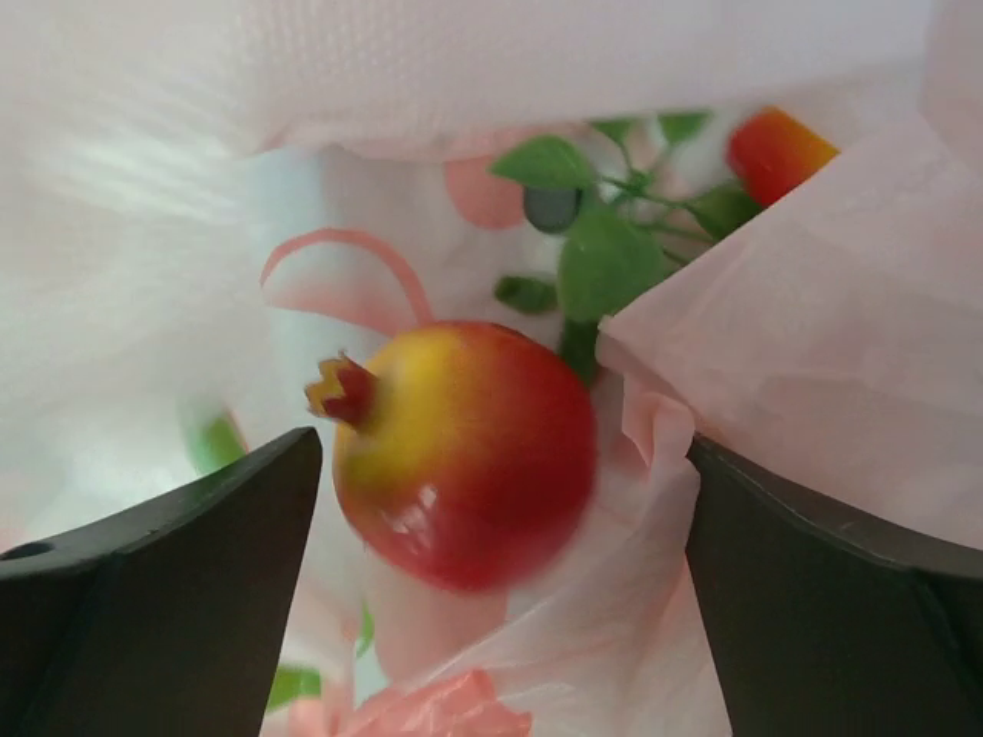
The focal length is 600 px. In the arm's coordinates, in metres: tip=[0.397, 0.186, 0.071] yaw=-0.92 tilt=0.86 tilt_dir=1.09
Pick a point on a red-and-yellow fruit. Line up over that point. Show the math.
Red-and-yellow fruit: pixel (469, 452)
Going straight down, the gripper lands at: (493, 440)
Offset right in the image ≈ 0.005 m, ignoring height (the point only appears left of the landing spot because of the viewpoint)
Offset up in the image ≈ 0.003 m
Image right, in the arm's axes = (cos(yaw), sin(yaw)) = (cos(-0.92), sin(-0.92)) = (0.606, -0.796)
Image up, in the arm's axes = (-sin(yaw), cos(yaw)) = (0.796, 0.606)
Move = offset right × image right + offset up × image up = 0.005 × (0.606, -0.796) + 0.003 × (0.796, 0.606) = (0.005, -0.002) m
New position = tip + move = (0.397, 0.186) + (0.005, -0.002) = (0.402, 0.184) m
Distance to move = √(0.005² + (-0.002)²) = 0.005 m
Lined up before moving (within 0.02 m)? 0.005 < 0.02, so yes
